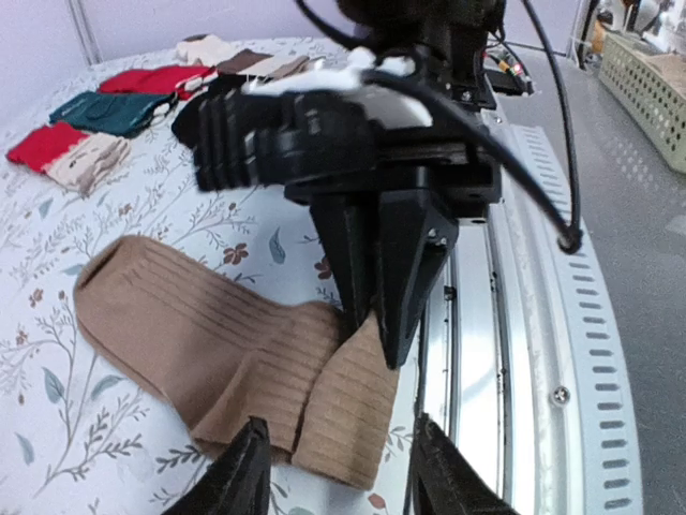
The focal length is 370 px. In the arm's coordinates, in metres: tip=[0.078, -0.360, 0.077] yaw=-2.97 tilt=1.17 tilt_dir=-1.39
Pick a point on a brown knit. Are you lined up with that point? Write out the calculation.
Brown knit: pixel (229, 354)
Going straight down, the gripper lands at: (344, 461)
Gap right in the image: about -0.058 m
Gap up in the image: about 0.056 m
Image right, in the arm's axes = (cos(yaw), sin(yaw)) = (cos(-2.97), sin(-2.97)) = (-0.985, -0.171)
Image up, in the arm's axes = (-sin(yaw), cos(yaw)) = (0.171, -0.985)
Move = gap right * image right + gap up * image up = -0.058 * (-0.985, -0.171) + 0.056 * (0.171, -0.985) = (0.067, -0.045) m
Target = tip + move = (0.078, -0.360) + (0.067, -0.045) = (0.145, -0.405) m
Distance to move = sqrt(0.067^2 + (-0.045)^2) = 0.081 m
Lined up (within 0.02 m)? 0.081 >= 0.02, so no
